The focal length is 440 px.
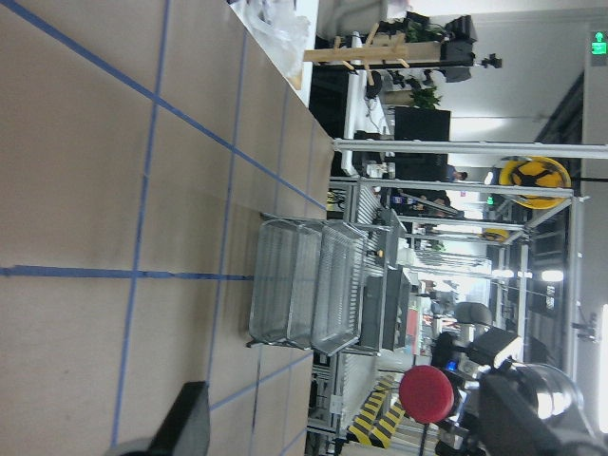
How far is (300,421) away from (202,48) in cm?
111.2

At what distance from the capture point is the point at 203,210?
2.417 feet

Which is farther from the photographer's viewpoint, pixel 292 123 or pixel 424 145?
pixel 424 145

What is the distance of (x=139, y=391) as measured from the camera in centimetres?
60.9

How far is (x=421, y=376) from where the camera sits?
447 mm

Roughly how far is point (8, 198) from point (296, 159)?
0.799 meters

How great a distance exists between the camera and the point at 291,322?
3.048ft

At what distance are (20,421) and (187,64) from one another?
49.7 cm

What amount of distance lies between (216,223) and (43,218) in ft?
1.165

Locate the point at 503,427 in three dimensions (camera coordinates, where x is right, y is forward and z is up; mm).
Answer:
(54, 124, -56)

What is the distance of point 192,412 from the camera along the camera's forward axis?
0.121 metres

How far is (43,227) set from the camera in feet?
1.443

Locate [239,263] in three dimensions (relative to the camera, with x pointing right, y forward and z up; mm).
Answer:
(-143, 885, -72)

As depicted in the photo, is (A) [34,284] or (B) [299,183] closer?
(A) [34,284]

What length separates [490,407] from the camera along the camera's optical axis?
13.5cm

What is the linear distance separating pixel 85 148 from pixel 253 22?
0.554m

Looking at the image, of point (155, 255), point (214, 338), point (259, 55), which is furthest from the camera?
point (259, 55)

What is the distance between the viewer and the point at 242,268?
90.1 centimetres

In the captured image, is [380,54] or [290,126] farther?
[380,54]

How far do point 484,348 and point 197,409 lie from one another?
36.1 centimetres

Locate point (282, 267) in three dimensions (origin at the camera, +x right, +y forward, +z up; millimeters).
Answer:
(-63, 968, -87)

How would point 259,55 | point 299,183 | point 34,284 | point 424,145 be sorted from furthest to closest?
point 424,145 > point 299,183 > point 259,55 > point 34,284

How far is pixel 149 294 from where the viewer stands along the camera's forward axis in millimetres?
614
